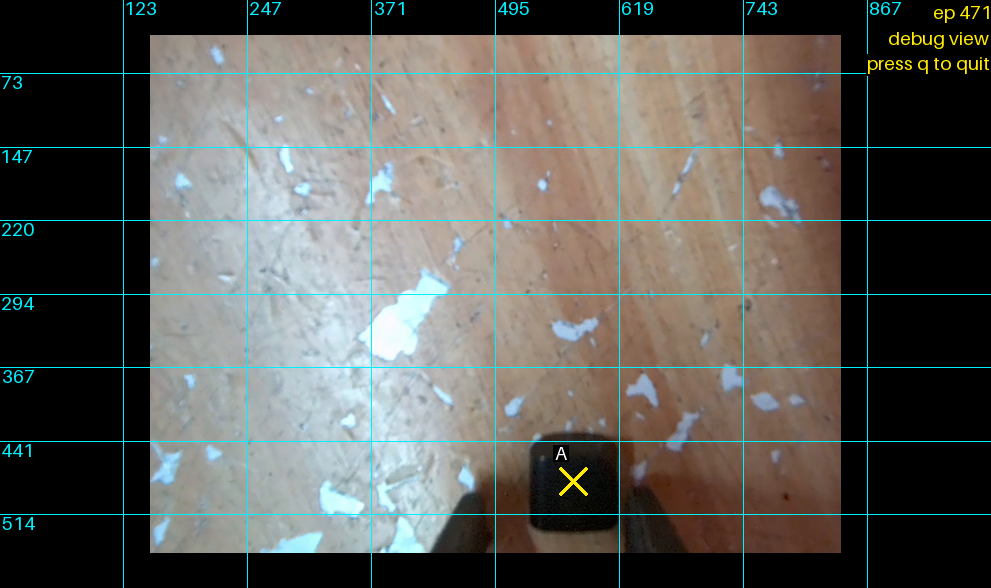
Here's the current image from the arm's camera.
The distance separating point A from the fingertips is 8 millimetres.
